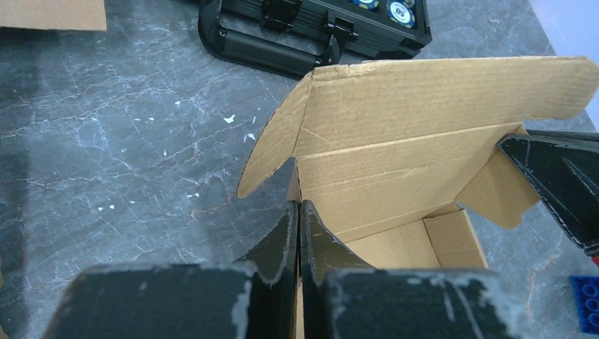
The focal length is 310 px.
how far ahead along the gripper direction is the blue block at (585, 284)
(Unit: m) Reply in plain English.
Roughly 0.045 m.
How far are the tips of the gripper jaws from the box at (390, 127)? (Unit: m) Reply in plain English.
0.060 m in a straight line.
is the blue block at (585, 284) on the gripper's right side
yes
